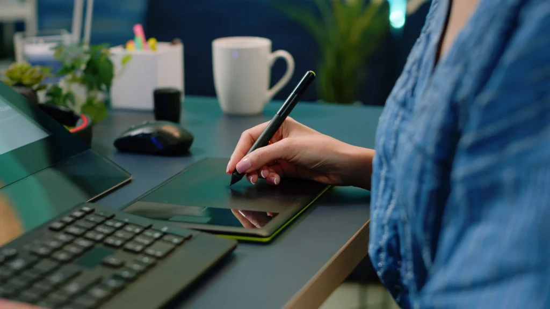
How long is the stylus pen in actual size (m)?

I'd say 0.152 meters.

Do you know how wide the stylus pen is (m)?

About 0.011 meters across.

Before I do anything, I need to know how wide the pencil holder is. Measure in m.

About 0.100 meters, judging by the image.

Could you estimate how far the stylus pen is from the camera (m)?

Roughly 0.949 meters from the viewpoint.

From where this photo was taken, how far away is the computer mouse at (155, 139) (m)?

The computer mouse at (155, 139) sits about 1.017 meters away.

